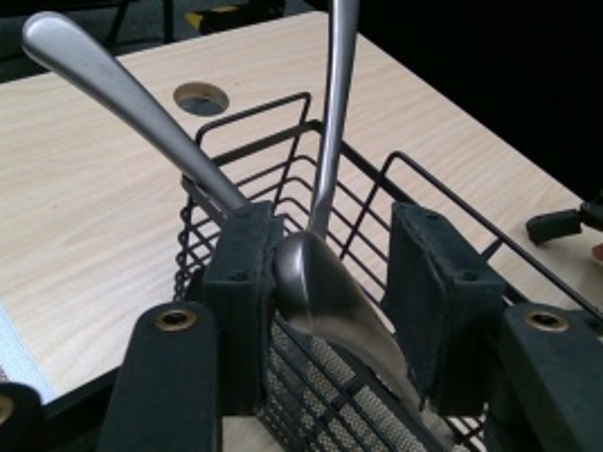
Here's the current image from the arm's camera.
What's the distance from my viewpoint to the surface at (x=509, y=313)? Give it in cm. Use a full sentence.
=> From the lens, the surface at (x=509, y=313) is about 7.2 cm away.
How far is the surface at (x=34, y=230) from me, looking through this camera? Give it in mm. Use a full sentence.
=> The surface at (x=34, y=230) sits 311 mm from the camera.
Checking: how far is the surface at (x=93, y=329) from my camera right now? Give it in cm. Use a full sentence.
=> The distance from the camera to the surface at (x=93, y=329) is 27.9 cm.
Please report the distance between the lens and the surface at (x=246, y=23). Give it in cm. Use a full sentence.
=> The surface at (x=246, y=23) has a depth from the camera of 167.1 cm.
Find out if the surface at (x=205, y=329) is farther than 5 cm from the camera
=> Yep
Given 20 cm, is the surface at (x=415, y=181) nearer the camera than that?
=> Nope
